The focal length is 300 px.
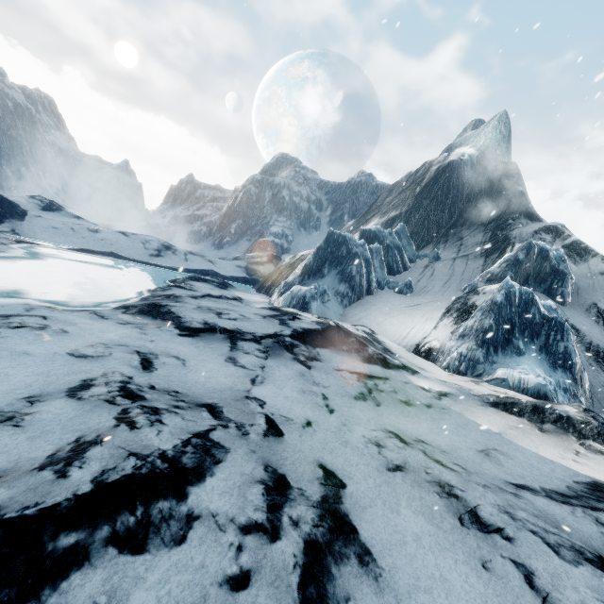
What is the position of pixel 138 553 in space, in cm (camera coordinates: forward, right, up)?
(286, -155, -238)

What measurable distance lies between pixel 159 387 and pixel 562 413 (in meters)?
12.3

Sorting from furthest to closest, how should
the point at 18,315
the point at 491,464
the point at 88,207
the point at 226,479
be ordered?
the point at 88,207 → the point at 18,315 → the point at 491,464 → the point at 226,479

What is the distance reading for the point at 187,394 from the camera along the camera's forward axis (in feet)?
20.4

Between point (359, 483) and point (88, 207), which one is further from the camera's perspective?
point (88, 207)

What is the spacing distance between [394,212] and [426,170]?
11.0 meters

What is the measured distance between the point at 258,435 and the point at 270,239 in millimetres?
54488

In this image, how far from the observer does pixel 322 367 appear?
10172 mm

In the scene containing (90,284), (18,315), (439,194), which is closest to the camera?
(18,315)

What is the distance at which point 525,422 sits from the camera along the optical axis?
9.70m

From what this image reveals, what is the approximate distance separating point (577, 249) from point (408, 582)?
36983mm

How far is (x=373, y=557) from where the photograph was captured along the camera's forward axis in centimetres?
382

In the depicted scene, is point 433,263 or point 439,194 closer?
point 433,263

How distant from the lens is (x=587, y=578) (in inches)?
164

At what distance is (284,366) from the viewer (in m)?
9.56

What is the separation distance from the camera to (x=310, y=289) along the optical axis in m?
22.7

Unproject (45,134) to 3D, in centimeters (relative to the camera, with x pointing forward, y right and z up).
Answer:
(7806, -6623, 4330)

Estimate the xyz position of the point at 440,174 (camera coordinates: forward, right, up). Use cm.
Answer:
(4119, 1886, 1744)

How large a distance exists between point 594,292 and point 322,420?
28602 millimetres

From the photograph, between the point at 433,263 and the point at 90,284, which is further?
the point at 433,263

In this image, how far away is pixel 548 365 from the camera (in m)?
15.7

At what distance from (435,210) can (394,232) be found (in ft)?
30.3

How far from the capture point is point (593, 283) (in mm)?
24953
